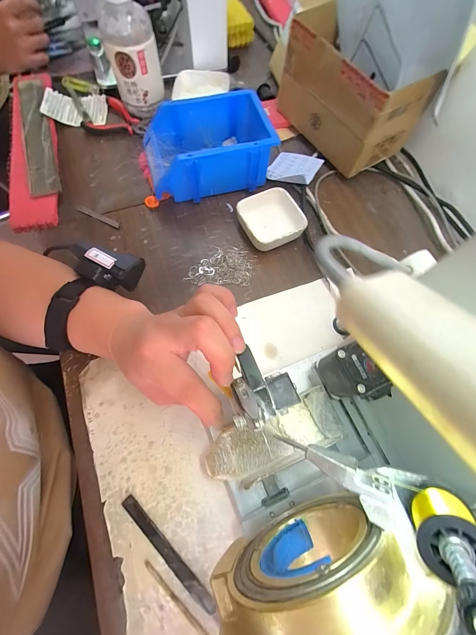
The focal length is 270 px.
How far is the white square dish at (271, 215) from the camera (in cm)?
39.0
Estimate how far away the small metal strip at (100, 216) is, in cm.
40.6
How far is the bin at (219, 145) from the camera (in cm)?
40.9
